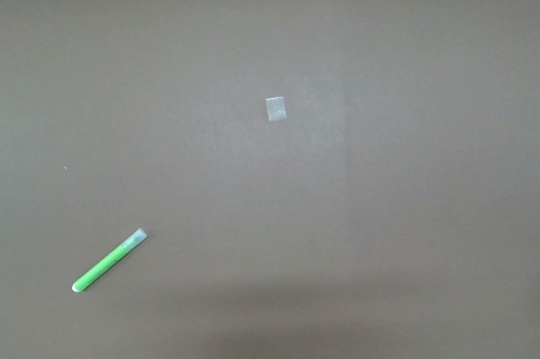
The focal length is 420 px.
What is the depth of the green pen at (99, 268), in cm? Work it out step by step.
True size ≈ 13.4 cm
Endpoints: (73, 291), (144, 231)
Size in the image = sqrt((144 - 73)^2 + (291 - 231)^2) = 93 px
Depth = focal length * true size / size in the image = 420 * 13.4 / 93 = 60.5 cm
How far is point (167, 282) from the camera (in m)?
0.599
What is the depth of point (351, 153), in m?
0.570
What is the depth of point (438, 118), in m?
0.560
